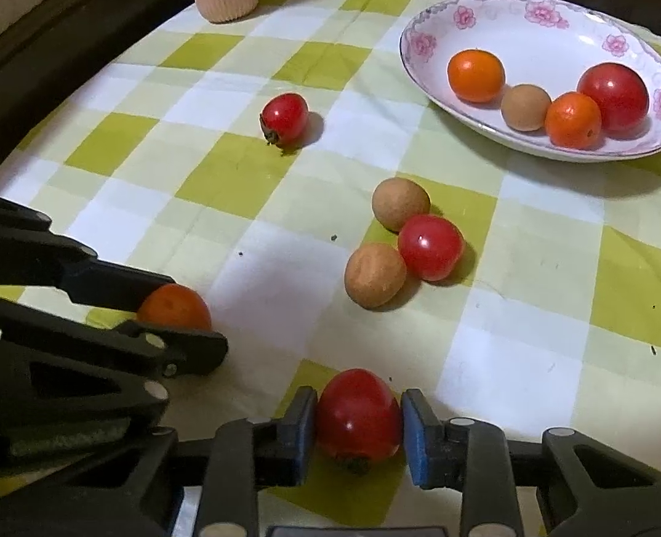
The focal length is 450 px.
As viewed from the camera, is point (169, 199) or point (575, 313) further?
point (169, 199)

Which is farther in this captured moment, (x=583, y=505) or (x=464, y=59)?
(x=464, y=59)

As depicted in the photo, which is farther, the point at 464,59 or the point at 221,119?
the point at 221,119

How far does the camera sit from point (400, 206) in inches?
8.07

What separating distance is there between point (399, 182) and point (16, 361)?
17.2 centimetres

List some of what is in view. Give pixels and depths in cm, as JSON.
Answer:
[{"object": "red tomato", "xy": [357, 412], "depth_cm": 12.8}]

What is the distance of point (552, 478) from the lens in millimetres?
74

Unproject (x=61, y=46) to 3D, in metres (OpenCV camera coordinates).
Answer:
(-0.244, -0.202, 0.327)

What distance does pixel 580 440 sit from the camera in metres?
0.080

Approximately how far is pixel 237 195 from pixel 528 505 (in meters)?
0.203

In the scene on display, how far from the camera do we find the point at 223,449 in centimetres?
8.3

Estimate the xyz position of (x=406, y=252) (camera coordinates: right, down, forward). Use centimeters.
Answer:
(3.2, -0.7, 19.5)

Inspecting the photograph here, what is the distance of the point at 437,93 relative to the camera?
0.247 m

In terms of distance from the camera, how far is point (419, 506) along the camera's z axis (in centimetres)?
15.1

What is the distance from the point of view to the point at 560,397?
0.164 m

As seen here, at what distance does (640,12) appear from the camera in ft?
0.956

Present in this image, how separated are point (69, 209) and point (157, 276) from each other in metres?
0.124

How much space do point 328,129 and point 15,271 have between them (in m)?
0.190
